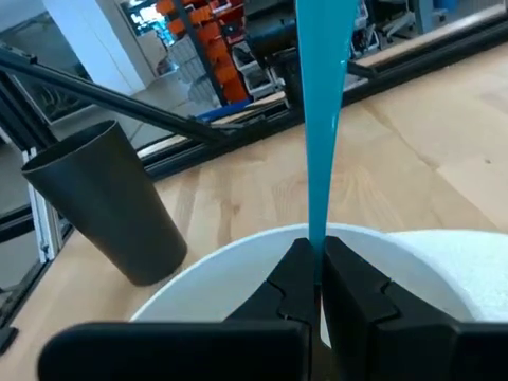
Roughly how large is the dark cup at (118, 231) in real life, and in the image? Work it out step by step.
Actual size ≈ 14.2 cm
Endpoints: (65, 138), (149, 284)
Size in the image = √((149 − 65)² + (284 − 138)²) = 168 px
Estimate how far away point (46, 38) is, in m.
4.24
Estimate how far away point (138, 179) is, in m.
0.27
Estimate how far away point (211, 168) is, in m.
0.46
